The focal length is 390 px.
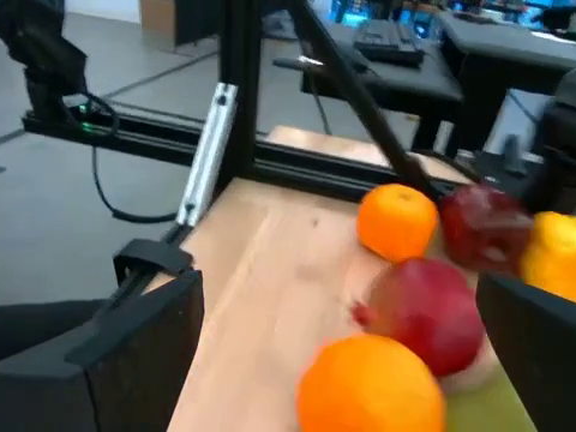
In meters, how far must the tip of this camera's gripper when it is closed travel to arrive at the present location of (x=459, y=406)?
0.156

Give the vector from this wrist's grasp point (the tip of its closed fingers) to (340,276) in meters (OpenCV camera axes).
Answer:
(0.030, 0.034, 0.232)

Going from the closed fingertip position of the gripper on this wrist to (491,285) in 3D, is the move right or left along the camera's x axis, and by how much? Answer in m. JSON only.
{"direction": "right", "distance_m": 0.036}

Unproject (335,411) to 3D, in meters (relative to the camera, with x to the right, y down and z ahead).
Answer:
(0.023, 0.093, 0.183)

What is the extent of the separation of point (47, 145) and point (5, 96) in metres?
0.940

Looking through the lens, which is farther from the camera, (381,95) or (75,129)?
(381,95)

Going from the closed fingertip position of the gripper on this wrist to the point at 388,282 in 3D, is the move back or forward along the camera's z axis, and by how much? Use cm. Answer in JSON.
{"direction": "forward", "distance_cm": 13.5}

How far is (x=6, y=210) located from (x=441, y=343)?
2.022m

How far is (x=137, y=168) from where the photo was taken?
7.073 ft

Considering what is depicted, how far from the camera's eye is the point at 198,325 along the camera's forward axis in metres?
0.102

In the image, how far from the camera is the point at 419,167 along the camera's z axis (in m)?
0.405

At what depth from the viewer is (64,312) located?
52.6 cm

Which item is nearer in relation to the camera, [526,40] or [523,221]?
[523,221]

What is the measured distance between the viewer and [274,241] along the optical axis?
1.229 ft

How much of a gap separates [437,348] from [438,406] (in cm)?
3.9

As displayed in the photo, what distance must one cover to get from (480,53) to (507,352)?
700mm

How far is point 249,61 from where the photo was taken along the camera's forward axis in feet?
1.298

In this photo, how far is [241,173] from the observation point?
466mm

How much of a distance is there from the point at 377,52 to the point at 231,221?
554mm

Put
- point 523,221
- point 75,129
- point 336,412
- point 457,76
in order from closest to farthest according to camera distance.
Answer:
point 336,412 < point 523,221 < point 75,129 < point 457,76

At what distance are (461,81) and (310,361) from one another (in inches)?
24.59

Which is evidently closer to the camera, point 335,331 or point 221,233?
point 335,331

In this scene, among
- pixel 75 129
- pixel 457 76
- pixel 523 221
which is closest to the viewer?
pixel 523 221

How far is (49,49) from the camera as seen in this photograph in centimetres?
46.2

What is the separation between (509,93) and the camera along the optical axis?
670 mm

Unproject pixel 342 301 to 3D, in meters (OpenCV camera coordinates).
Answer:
(0.045, 0.070, 0.316)

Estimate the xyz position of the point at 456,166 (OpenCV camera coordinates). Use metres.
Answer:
(0.242, -0.071, 0.541)
